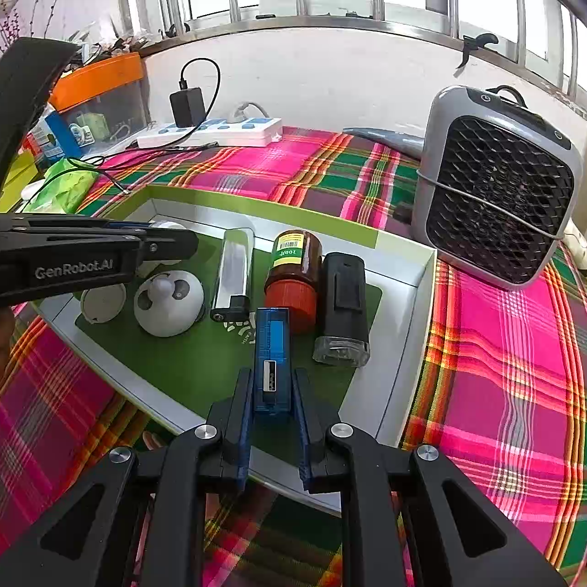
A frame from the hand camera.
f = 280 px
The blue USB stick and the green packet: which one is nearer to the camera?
the blue USB stick

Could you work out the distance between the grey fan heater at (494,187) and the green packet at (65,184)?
18 inches

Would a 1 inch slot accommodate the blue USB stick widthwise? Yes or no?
yes

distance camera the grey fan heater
5 inches

